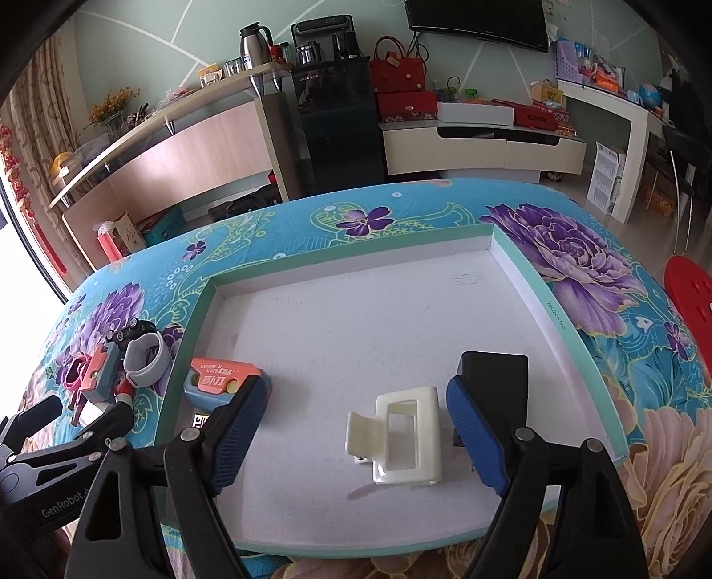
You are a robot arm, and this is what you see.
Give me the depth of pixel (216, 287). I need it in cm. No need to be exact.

25

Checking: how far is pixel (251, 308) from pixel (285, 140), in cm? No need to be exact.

103

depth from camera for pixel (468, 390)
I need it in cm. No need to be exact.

10

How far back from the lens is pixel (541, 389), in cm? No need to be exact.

15

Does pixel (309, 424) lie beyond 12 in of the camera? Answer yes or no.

No

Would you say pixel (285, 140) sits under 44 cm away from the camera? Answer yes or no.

No

